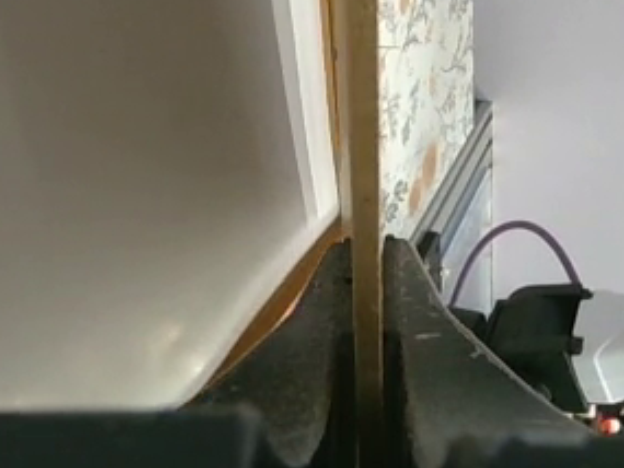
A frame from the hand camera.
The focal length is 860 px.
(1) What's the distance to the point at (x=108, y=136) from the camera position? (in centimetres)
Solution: Roughly 31.8 centimetres.
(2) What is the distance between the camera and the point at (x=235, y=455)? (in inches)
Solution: About 1.4 inches.
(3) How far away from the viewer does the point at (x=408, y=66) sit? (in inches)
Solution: That's 23.8 inches.
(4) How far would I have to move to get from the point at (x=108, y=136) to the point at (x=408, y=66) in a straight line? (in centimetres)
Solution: Straight line: 33.0 centimetres.
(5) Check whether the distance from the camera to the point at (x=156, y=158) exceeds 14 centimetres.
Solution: Yep.
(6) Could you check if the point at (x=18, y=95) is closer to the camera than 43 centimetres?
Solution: Yep.
